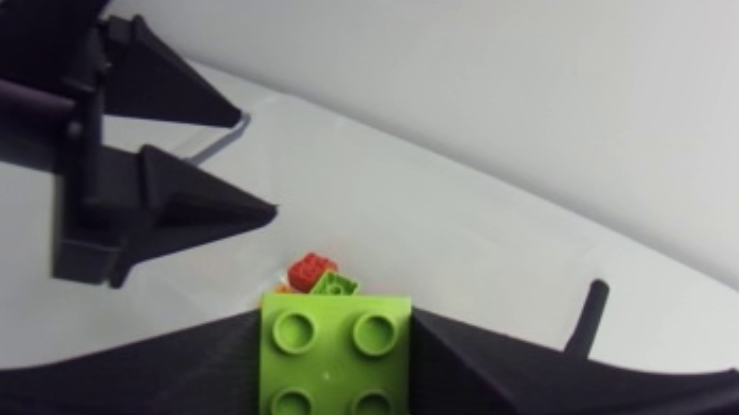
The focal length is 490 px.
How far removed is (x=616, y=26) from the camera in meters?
0.426

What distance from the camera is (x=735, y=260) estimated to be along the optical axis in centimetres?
48.5

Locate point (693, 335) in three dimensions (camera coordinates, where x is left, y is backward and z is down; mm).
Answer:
(-361, -438, 143)

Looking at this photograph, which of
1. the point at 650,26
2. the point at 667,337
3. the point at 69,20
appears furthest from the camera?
the point at 667,337

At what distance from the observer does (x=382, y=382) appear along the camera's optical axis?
0.317 feet

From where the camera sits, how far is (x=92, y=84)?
0.191m

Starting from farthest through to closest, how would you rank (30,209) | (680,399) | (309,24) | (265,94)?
(265,94), (309,24), (30,209), (680,399)

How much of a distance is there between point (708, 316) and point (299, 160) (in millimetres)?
536

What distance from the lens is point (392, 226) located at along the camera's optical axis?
20.61 inches

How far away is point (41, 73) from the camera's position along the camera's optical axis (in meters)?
0.175

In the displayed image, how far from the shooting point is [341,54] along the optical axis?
24.67 inches

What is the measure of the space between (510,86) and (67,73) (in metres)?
0.469

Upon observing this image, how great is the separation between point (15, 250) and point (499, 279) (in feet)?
1.739

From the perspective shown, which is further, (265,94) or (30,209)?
(265,94)

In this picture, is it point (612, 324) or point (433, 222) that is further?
point (433, 222)

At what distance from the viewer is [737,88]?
1.255 feet

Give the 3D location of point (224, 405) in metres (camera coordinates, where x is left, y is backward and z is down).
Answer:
(0.022, -0.070, 0.032)

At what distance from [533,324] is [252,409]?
1.332 feet

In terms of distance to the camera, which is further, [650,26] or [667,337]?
[667,337]

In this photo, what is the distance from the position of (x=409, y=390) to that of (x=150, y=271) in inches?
16.46

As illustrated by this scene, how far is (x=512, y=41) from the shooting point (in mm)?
498

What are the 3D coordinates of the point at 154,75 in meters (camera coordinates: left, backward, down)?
(0.111, -0.228, -0.069)

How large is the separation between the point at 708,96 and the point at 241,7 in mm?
630
